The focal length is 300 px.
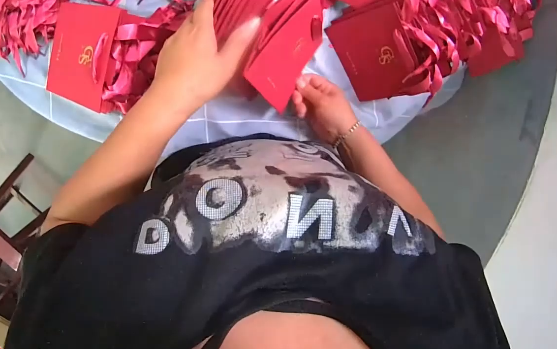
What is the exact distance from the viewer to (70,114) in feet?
1.47

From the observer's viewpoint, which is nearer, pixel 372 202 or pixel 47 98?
pixel 372 202

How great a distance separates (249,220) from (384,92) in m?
0.37

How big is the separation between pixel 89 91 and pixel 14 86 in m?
0.28

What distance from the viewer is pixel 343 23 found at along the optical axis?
0.44 m

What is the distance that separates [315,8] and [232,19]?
0.12 meters

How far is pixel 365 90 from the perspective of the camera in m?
0.48

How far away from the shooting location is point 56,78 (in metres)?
0.34

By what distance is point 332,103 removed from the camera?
1.428ft

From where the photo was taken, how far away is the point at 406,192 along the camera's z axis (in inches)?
16.02

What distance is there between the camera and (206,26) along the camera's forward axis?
0.928 feet

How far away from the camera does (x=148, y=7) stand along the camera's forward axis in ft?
1.31

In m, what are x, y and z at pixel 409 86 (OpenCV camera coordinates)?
(0.197, -0.124, 0.406)

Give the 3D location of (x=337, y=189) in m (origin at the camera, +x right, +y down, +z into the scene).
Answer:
(0.040, 0.010, 0.205)

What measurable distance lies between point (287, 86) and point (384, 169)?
18.6 centimetres

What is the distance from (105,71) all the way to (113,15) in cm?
7.3

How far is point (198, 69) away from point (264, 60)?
0.311 feet

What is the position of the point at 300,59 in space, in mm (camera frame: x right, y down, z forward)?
(35, -167, 423)

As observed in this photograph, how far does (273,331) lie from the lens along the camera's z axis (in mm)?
158
